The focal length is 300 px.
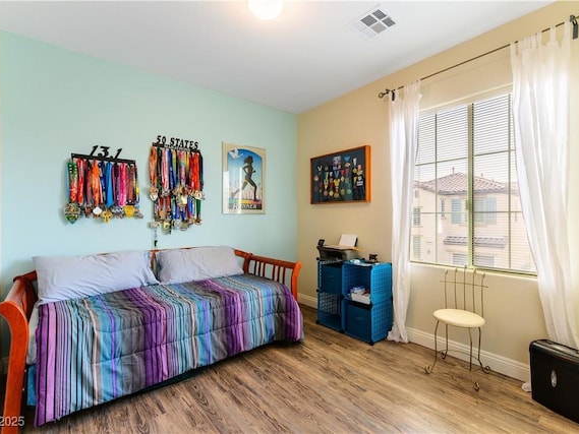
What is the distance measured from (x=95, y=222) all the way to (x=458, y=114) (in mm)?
3281

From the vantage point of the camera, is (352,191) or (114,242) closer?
(114,242)

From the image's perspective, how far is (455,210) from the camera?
2.50 meters

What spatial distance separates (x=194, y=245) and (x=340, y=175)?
1811 mm

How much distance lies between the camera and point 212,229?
3.35m

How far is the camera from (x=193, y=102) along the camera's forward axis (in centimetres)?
320

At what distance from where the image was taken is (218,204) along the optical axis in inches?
134

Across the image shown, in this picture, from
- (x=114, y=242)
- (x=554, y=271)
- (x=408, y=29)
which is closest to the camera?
(x=554, y=271)

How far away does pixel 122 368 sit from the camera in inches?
73.1

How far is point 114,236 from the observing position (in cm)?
274

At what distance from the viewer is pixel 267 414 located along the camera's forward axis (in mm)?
1761

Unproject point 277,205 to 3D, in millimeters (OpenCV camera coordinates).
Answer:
(-159, -147, 3908)

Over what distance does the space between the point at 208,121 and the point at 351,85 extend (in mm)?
1619

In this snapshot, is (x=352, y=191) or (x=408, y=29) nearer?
(x=408, y=29)

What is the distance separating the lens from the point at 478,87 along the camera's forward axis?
2.32m

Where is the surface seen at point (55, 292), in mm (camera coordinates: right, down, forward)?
(-1650, 531, 2116)

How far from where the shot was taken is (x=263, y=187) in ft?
12.4

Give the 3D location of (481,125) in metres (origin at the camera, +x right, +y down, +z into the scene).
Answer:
(1.54, -0.73, 2.36)

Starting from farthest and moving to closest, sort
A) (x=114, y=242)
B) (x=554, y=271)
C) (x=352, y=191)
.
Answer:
(x=352, y=191), (x=114, y=242), (x=554, y=271)

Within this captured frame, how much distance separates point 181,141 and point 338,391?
8.84ft

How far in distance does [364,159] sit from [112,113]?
2.47 metres

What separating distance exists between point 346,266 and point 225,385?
149cm

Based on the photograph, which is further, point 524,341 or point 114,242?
point 114,242
